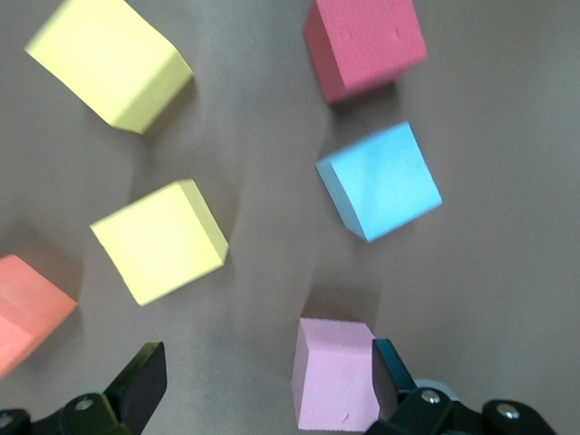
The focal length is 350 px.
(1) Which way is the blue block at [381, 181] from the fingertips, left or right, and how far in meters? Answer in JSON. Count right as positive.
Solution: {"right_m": 0.072}
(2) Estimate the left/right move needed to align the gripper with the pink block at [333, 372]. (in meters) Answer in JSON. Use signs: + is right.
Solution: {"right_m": 0.042}
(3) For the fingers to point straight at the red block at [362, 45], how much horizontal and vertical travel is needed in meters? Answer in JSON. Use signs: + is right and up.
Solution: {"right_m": 0.057, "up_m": 0.163}
